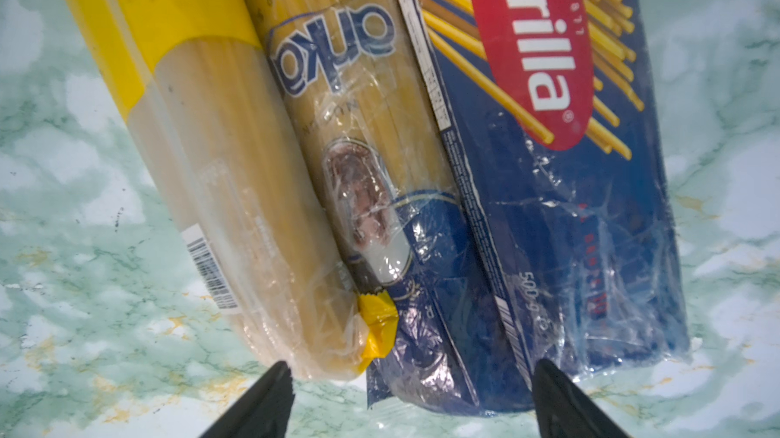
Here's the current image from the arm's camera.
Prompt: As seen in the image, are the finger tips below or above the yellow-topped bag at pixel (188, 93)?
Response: In the image, the finger tips are below the yellow-topped bag at pixel (188, 93).

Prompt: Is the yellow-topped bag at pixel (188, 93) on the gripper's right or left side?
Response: For the yellow-topped bag at pixel (188, 93), it's left.

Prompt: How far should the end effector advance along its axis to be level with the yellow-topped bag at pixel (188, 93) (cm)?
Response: 3.5 cm from the fingertips.

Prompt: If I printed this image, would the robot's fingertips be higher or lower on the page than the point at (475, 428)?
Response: The robot's fingertips are higher in the image.

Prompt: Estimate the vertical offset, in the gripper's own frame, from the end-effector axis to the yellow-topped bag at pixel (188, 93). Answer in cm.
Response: It's 7.8 cm up.

